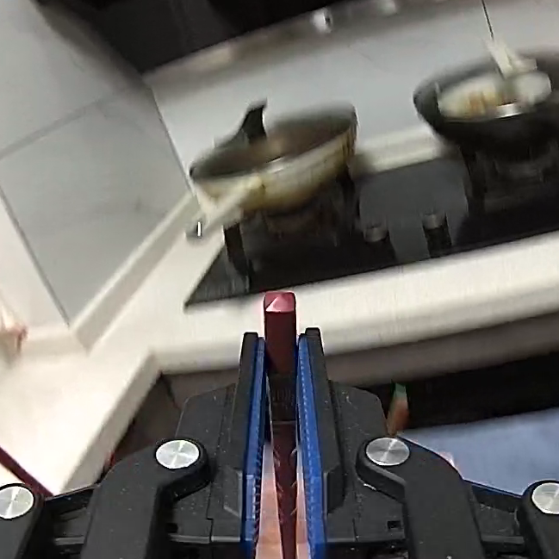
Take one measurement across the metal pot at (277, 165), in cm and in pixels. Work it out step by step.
Physical size ≈ 29.3 cm
Edge pixels: (194, 182), (356, 129)
Apparent size = √((356 − 194)² + (182 − 129)²) = 170 px
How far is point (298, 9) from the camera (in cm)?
101.1
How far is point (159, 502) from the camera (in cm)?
6.8
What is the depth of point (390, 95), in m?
1.13
